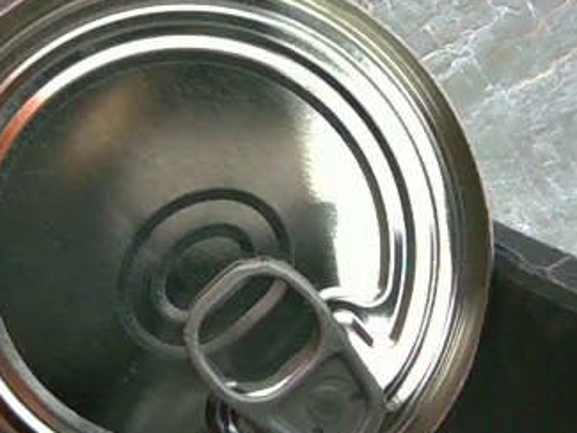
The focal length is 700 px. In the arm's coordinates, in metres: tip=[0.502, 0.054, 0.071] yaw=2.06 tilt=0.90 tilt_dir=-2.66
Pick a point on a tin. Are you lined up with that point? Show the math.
Tin: pixel (185, 224)
Where the gripper would land, going straight down: (186, 199)
Offset right in the image: about -0.001 m
Offset up in the image: about 0.002 m
Image right, in the arm's axes = (cos(yaw), sin(yaw)) = (cos(2.06), sin(2.06)) = (-0.470, 0.883)
Image up, in the arm's axes = (-sin(yaw), cos(yaw)) = (-0.883, -0.470)
Move = offset right * image right + offset up * image up = -0.001 * (-0.470, 0.883) + 0.002 * (-0.883, -0.470) = (-0.001, -0.002) m
New position = tip + move = (0.502, 0.054) + (-0.001, -0.002) = (0.501, 0.052) m
Distance to move = sqrt((-0.001)^2 + (-0.002)^2) = 0.002 m
Lined up (within 0.02 m)? 0.002 < 0.02, so yes
